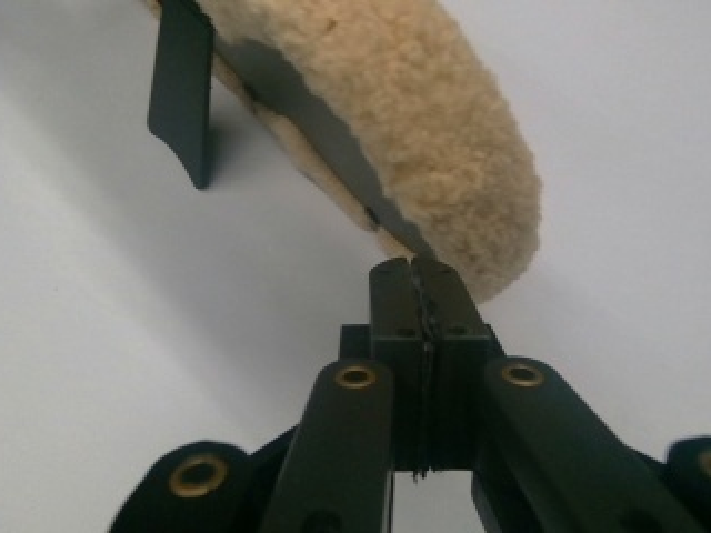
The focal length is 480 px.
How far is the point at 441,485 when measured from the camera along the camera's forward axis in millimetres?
168

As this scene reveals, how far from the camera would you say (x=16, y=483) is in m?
0.164

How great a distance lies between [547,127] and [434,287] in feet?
0.638

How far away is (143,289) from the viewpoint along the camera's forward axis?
0.653 ft

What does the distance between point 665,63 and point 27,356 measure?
0.363 metres

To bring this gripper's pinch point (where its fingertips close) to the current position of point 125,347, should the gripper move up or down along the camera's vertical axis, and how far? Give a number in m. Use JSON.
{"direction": "down", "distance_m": 0.025}

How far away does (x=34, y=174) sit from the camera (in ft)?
0.737

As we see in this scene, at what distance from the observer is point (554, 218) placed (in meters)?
0.226

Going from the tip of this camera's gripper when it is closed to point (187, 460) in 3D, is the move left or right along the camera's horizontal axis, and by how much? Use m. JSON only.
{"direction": "left", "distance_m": 0.032}

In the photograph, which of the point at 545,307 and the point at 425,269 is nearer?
the point at 425,269

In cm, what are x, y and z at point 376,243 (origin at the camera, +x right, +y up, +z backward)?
(1.0, 1.0, -21.5)

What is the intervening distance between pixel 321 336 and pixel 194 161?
0.097m

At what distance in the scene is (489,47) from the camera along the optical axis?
282mm

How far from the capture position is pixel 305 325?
19.5 centimetres

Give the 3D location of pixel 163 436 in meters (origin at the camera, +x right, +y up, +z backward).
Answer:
(-0.068, -0.060, -0.173)

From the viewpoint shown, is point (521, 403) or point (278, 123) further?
point (278, 123)

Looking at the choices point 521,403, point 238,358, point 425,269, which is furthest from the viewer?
point 238,358

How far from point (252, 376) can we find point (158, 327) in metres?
0.043

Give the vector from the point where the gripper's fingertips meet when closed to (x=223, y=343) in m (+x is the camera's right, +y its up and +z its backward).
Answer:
(-0.063, -0.024, -0.078)

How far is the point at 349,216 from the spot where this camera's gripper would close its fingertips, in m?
0.112

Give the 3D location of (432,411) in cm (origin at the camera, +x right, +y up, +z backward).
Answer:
(1.3, -2.5, -8.2)

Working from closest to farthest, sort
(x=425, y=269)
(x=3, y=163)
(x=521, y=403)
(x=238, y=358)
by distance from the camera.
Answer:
(x=521, y=403) < (x=425, y=269) < (x=238, y=358) < (x=3, y=163)

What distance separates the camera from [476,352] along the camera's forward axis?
79mm

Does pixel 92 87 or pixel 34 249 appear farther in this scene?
pixel 92 87

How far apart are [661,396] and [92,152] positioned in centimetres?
27.2

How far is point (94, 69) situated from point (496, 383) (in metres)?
0.275

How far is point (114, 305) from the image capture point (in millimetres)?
196
